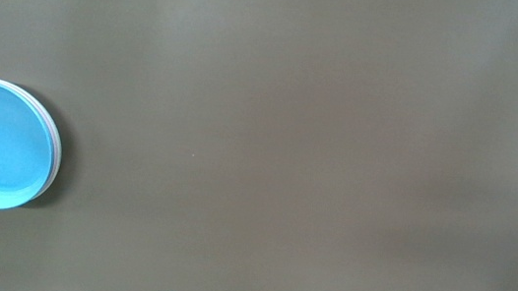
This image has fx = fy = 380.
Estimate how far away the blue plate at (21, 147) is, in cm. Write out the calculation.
Real size ≈ 16.5 cm
Opposite edges: (30, 94), (30, 201)
Size in pixels = 201 − 94 = 107 px
Distance = focal length × real size ÷ size in pixels = 380 × 16.5 ÷ 107 = 58.6 cm
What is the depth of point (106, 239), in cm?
64.1
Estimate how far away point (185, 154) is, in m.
0.598
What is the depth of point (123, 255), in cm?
64.6
